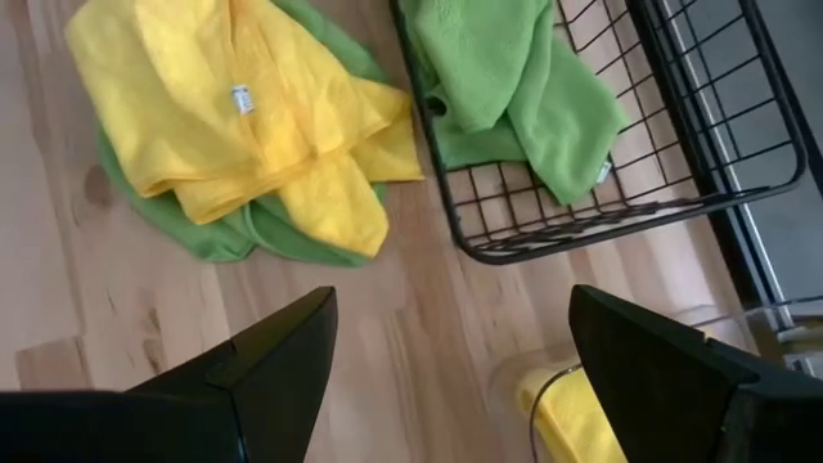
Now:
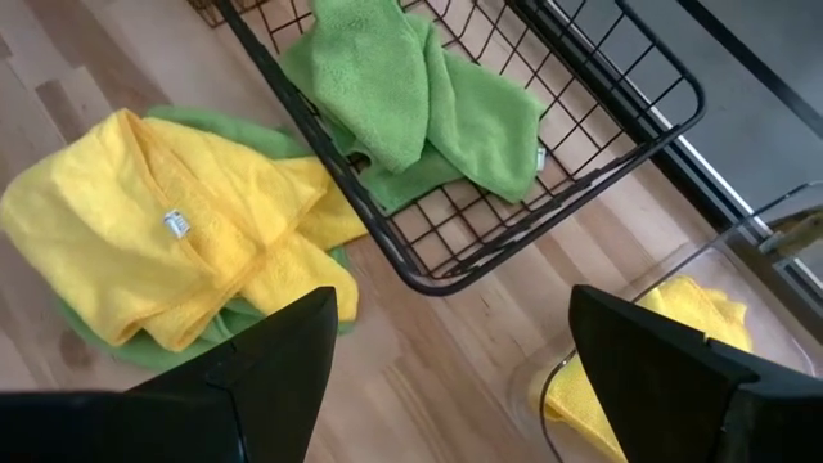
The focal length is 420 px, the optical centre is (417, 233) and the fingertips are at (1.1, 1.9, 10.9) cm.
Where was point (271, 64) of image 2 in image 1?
out of view
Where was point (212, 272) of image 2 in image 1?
[261, 159]
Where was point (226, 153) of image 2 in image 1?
[308, 50]
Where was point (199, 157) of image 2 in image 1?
[282, 43]
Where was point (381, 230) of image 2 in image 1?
[447, 179]
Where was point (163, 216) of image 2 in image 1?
[232, 87]
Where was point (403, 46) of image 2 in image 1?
[518, 10]
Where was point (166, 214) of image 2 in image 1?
[235, 86]
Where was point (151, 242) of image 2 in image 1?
[211, 107]
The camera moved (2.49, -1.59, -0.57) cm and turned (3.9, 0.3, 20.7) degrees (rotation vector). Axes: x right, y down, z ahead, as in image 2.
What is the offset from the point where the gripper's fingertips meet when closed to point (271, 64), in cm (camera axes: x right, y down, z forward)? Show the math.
Same point in image 1: out of view, so can't triangulate
Depth by eye ≈ 24.6 cm
Right of the camera = (x - centre x) * depth / focal length = (271 - 417) * 24.6 / 420 = -8.6 cm
Down from the camera = (y - centre y) * depth / focal length = (64 - 233) * 24.6 / 420 = -9.9 cm
From the fingertips = (right, down, depth) - fingertips = (-8.6, -9.9, 24.6) - (1.1, 1.9, 10.9) = (-9.7, -11.8, 13.7) cm
Would the fingertips close on that exact spot? no
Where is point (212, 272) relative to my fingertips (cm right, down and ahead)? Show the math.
Same point in image 1: (261, 159)
Lens distortion: small
With the camera's turn undone = (261, 159) rotated by (-3.9, -0.3, -20.7) degrees = (248, 247)
Shift in x = 248 - 212 = 36 px
Pixels from centre = 248 - 417 = -169 px
Depth = (focal length * move right - pixels from centre * move ahead) / shift = (420 * 2.49 - (-169) * (-0.57)) / 36 = (1045.8 - 96.33) / 36 = 949.47 / 36 = 26.4 cm
Right of the camera = (x - centre x) * depth / focal length = (212 - 417) * 26.4 / 420 = -12.9 cm
Down from the camera = (y - centre y) * depth / focal length = (272 - 233) * 26.4 / 420 = 2.5 cm
From the fingertips = (right, down, depth) - fingertips = (-12.9, 2.5, 26.4) - (1.1, 1.9, 10.9) = (-14.0, 0.6, 15.5) cm
Would the fingertips close on that exact spot? no
